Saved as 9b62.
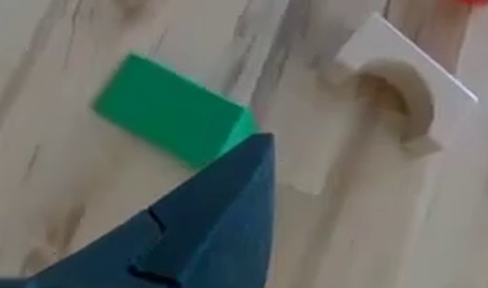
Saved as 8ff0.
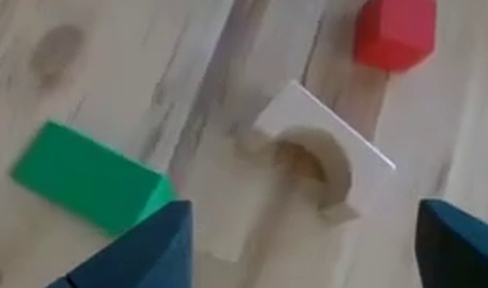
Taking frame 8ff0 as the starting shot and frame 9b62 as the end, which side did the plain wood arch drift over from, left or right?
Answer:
left
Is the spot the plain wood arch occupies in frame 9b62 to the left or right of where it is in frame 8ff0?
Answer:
right
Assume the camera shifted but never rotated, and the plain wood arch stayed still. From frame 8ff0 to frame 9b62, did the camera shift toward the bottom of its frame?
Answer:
yes
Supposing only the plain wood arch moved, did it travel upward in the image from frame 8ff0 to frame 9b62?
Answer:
yes
